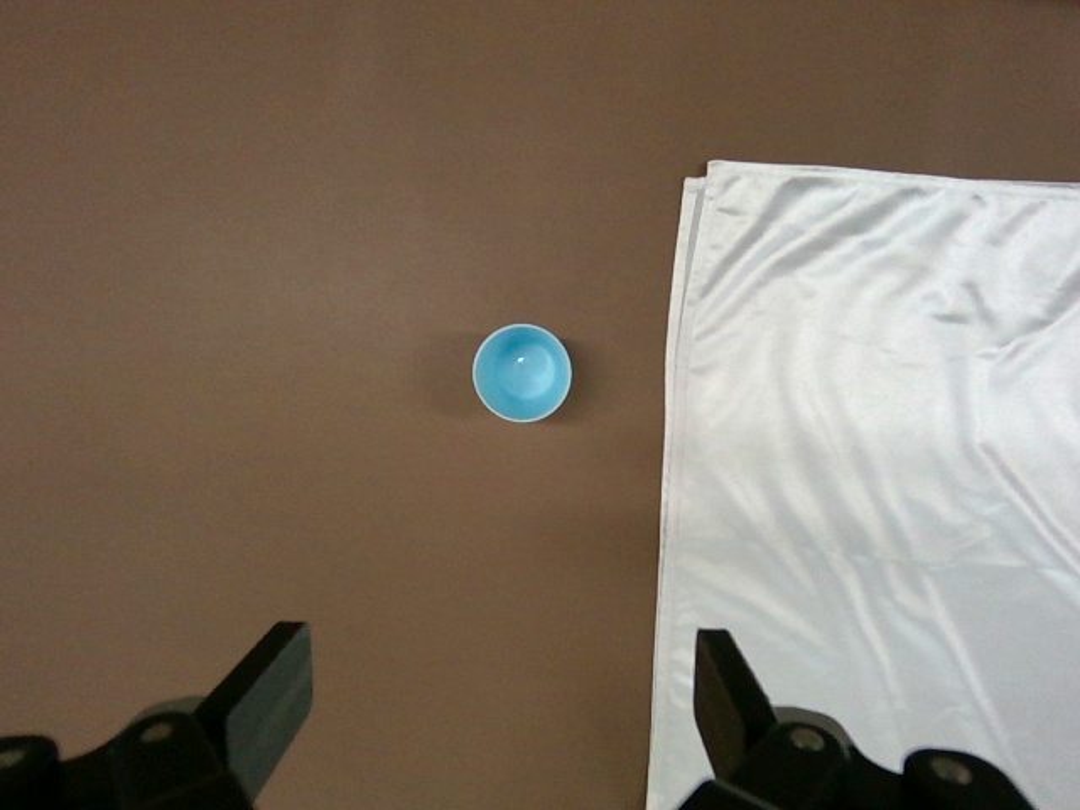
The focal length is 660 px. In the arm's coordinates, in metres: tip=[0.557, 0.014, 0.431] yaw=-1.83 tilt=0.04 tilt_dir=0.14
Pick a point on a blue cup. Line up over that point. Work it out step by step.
Blue cup: at (523, 375)
Where the gripper would land: (542, 454)
Error right in the image ≈ -0.015 m
Error up in the image ≈ 0.073 m
Image right, in the arm's axes = (cos(yaw), sin(yaw)) = (cos(-1.83), sin(-1.83)) = (-0.256, -0.967)
Image up, in the arm's axes = (-sin(yaw), cos(yaw)) = (0.967, -0.256)
Move = error right · image right + error up · image up = -0.015 · (-0.256, -0.967) + 0.073 · (0.967, -0.256) = (0.074, -0.004) m
Goal = tip + move = (0.557, 0.014) + (0.074, -0.004) = (0.631, 0.010) m
Length of the move = √(0.074² + (-0.004)²) = 0.074 m
Lined up before the move (within 0.02 m)? 0.074 ≥ 0.02, so no
